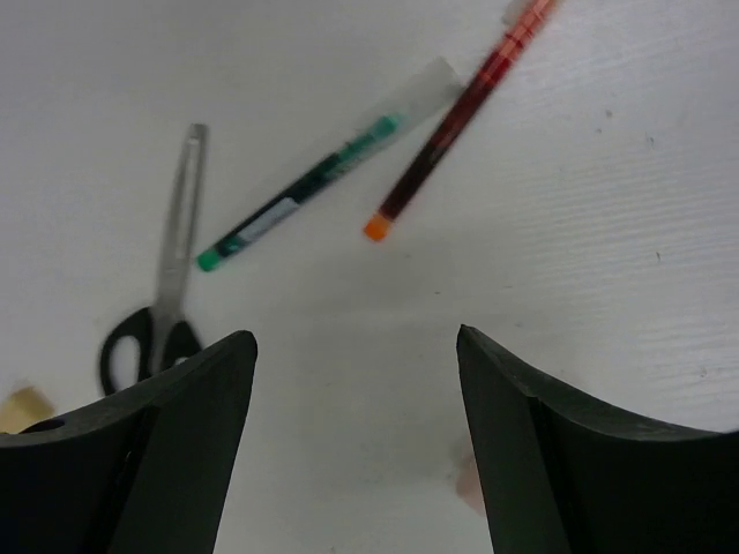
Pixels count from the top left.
Question: Compute the lateral displacement of the orange-red pen from the center of the fingertips.
(1) 2.6 inches to the left
(2) 2.6 inches to the right
Answer: 2

Question: Is the scissors sitting left or right of the fingertips?
(1) left
(2) right
Answer: 1

Question: How far forward of the tool tip is the scissors, along the tool axis?
(1) 7.4 inches
(2) 1.8 inches
(3) 3.6 inches
Answer: 2

